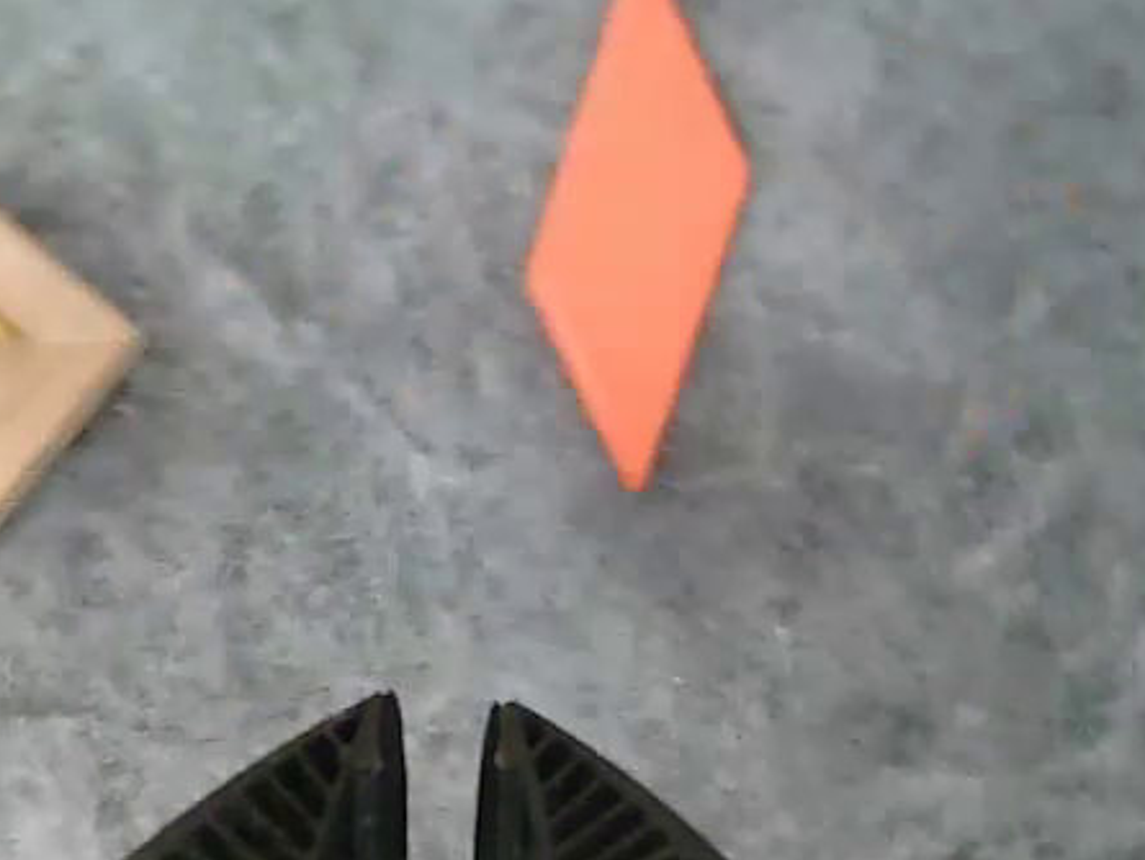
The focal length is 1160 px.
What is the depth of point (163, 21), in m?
0.167
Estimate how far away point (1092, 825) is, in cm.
18.7
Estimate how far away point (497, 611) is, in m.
0.179
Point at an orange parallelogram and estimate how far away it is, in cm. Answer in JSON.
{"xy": [634, 207], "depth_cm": 16.5}
